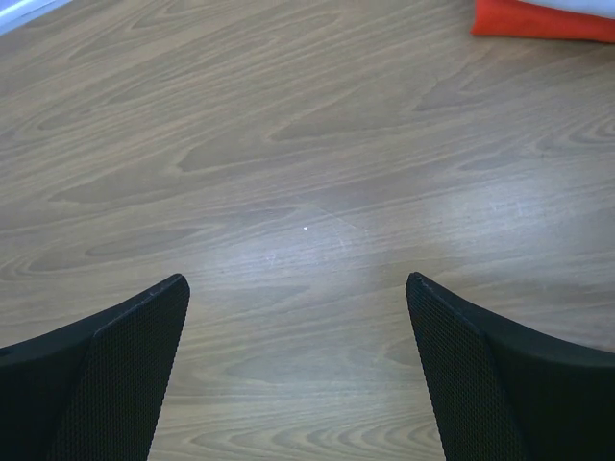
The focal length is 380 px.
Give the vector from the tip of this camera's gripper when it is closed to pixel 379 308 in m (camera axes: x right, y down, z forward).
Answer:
(0.065, 0.046, 0.174)

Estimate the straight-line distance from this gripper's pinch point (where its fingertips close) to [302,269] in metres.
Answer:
0.198

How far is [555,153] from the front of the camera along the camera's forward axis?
0.285 m

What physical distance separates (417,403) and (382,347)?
0.174ft

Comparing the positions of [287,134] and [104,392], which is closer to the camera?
[104,392]

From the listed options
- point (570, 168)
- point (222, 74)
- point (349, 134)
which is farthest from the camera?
point (222, 74)

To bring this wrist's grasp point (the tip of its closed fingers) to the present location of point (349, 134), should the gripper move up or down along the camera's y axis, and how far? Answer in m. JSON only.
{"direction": "up", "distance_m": 0.107}

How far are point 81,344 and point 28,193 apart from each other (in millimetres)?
489

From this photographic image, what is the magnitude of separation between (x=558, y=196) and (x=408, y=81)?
0.151 metres

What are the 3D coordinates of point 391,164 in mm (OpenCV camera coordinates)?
(70, -58, 324)

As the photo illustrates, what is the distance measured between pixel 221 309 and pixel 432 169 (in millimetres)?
236

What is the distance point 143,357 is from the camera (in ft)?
0.363

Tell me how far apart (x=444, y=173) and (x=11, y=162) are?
0.520 meters

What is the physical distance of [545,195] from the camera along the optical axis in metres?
0.287

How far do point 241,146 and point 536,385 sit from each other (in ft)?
1.125

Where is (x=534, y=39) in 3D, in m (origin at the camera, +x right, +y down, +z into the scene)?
(0.176, -0.151, 0.292)

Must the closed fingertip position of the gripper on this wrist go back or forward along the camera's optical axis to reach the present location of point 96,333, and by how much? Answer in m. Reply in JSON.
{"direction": "back", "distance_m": 0.060}

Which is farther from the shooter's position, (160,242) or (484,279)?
(160,242)

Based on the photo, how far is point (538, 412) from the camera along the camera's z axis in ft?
0.208

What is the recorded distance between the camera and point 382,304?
12.70 inches

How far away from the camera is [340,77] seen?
1.119 ft

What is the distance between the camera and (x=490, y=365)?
80 mm

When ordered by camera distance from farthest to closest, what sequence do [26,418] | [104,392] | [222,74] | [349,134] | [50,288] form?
[50,288] > [222,74] > [349,134] > [104,392] > [26,418]

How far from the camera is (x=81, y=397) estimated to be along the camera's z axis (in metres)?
0.081

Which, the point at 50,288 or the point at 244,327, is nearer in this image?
the point at 244,327

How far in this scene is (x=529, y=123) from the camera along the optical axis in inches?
11.48

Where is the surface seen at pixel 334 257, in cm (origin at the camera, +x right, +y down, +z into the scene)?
(2.2, 2.3, 33.7)
